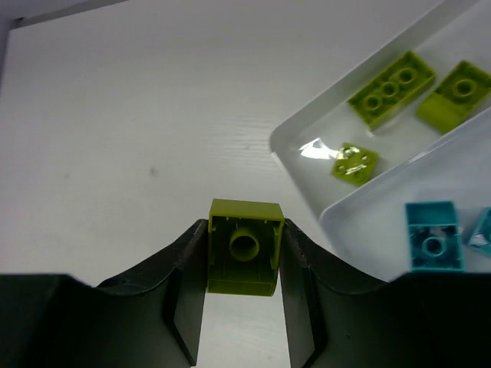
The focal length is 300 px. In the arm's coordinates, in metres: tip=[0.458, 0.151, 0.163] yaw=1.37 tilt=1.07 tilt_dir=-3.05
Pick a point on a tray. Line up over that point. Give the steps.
Tray: at (449, 34)
Going straight down, the gripper lands at: (242, 225)
Offset right in the picture: about 0.115 m
Offset up in the picture: about 0.159 m
Picture right, in the arm's axes = (cos(yaw), sin(yaw)) = (cos(1.37), sin(1.37)) = (0.199, 0.980)
Picture up, in the arm's axes = (-sin(yaw), cos(yaw)) = (-0.980, 0.199)
Move = offset right * picture right + offset up * picture up = 0.115 * (0.199, 0.980) + 0.159 * (-0.980, 0.199) = (-0.133, 0.144) m
Goal = tip + move = (0.458, 0.151) + (-0.133, 0.144) = (0.325, 0.295) m
Distance to move = sqrt((-0.133)^2 + 0.144^2) = 0.196 m
Lined up before the move (within 0.02 m)? 0.196 >= 0.02, so no
